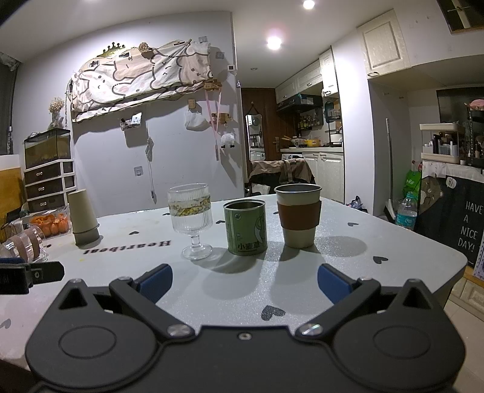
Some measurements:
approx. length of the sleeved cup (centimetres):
11.7
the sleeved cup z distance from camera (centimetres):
36.2
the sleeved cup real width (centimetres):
7.0
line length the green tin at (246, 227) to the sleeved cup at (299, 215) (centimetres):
8.8
